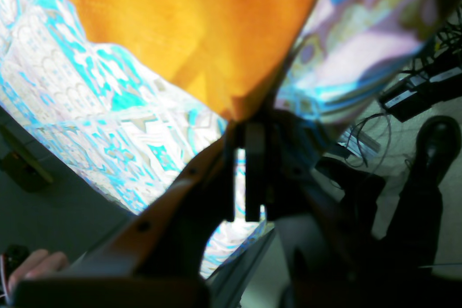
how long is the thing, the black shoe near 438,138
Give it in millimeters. 202
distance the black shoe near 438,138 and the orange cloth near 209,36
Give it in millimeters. 856
